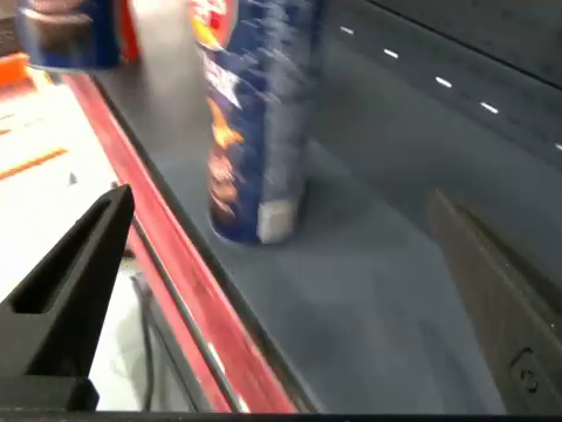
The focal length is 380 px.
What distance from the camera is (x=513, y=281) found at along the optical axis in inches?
3.46

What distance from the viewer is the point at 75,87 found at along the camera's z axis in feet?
1.340

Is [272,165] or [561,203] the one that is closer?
[272,165]

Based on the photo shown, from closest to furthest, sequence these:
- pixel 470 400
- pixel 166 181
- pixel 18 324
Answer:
1. pixel 18 324
2. pixel 470 400
3. pixel 166 181

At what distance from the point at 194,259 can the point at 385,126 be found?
0.802 ft

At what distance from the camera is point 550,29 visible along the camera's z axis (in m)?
0.327

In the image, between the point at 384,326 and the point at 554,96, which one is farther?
the point at 554,96

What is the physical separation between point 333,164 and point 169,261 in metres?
0.168

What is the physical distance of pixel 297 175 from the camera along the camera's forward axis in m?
0.244

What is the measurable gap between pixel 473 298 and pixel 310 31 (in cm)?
13.8

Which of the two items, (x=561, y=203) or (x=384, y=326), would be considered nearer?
(x=384, y=326)

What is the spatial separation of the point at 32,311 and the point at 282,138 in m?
0.162

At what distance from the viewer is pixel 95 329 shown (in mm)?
90

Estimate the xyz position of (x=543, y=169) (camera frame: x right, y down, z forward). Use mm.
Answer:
(236, -38, 359)

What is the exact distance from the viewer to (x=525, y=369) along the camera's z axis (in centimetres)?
8.3

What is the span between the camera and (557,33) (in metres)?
0.325

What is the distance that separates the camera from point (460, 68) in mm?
386

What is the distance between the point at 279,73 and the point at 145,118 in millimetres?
239

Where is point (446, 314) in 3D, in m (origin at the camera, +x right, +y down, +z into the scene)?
(0.107, 0.068, 0.256)

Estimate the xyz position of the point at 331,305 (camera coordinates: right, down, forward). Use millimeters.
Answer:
(33, 62, 256)

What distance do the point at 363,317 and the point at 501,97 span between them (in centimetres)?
25.8

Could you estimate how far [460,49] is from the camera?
37.8cm

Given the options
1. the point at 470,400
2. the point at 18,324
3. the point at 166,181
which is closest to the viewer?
the point at 18,324
